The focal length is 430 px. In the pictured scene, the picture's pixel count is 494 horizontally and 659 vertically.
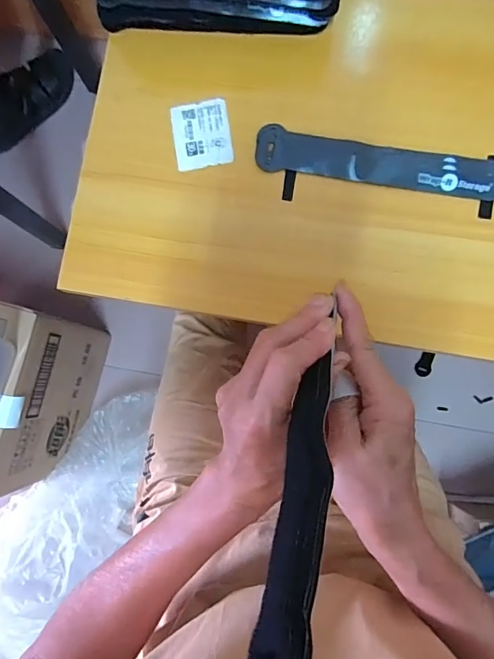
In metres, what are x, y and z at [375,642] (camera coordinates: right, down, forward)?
(0.071, 0.174, 0.232)

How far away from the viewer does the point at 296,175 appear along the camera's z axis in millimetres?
374

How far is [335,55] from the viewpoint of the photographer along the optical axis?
38.1cm

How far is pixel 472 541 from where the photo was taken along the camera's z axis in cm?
63.1

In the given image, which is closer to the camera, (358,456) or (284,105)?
(358,456)

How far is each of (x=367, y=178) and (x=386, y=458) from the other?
239mm

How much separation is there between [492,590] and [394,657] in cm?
54.6

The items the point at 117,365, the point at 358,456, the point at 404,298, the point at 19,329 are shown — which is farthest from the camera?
the point at 117,365

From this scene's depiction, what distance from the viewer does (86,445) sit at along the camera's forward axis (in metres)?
0.75

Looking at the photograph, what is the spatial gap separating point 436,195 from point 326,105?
119 mm

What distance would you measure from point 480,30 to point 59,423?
2.499ft

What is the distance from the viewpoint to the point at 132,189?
37.1 cm

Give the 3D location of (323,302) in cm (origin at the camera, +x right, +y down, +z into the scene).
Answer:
(4.4, -1.6, 25.2)

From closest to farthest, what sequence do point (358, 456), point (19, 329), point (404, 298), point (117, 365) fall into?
point (358, 456)
point (404, 298)
point (19, 329)
point (117, 365)

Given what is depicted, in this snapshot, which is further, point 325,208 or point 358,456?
point 325,208

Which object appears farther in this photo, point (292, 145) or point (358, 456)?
point (292, 145)

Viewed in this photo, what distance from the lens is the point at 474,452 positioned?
80.7cm

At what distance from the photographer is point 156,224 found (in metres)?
0.37

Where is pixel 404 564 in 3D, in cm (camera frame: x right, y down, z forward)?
(8.8, 13.2, 23.7)

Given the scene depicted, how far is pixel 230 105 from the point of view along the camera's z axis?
15.00 inches

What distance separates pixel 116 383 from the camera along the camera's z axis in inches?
35.01

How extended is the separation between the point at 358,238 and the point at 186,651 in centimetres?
31.7

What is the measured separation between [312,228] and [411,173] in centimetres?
9.1
